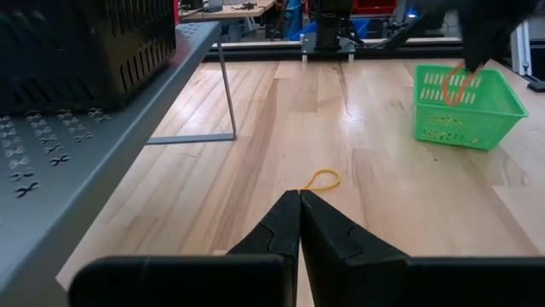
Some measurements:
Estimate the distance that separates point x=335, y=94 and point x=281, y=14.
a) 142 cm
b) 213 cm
b
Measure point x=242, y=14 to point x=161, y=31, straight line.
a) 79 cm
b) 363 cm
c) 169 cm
c
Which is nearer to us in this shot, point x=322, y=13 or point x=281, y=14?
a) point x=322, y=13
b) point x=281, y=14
a
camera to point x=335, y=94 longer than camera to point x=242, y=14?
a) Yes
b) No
b
